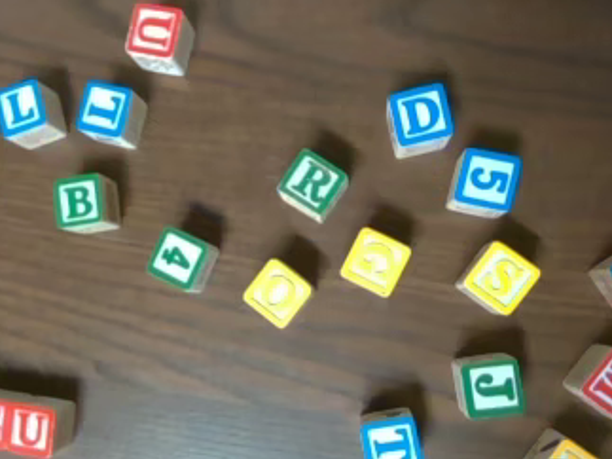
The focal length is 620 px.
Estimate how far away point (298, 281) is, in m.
0.347
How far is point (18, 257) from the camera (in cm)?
41.0
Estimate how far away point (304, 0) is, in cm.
37.6
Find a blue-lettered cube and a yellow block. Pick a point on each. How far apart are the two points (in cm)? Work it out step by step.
Blue-lettered cube: at (25, 101), depth ≈ 37.7 cm
Yellow block: at (378, 257), depth ≈ 34.0 cm
Offset across the image ≈ 23.0 cm
Depth offset = 37.7 - 34.0 = 3.7 cm
Straight-line distance = √(offset across the image² + depth offset²) = √(23.0² + 3.7²) = 23.3 cm
